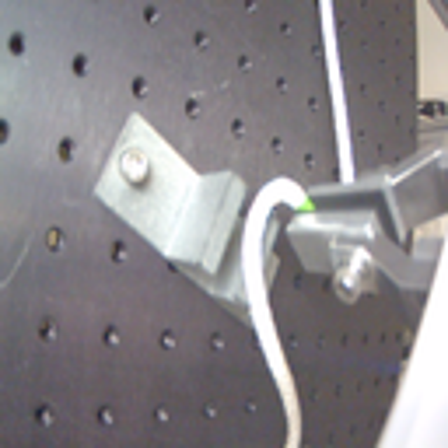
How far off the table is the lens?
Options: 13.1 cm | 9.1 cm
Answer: 13.1 cm
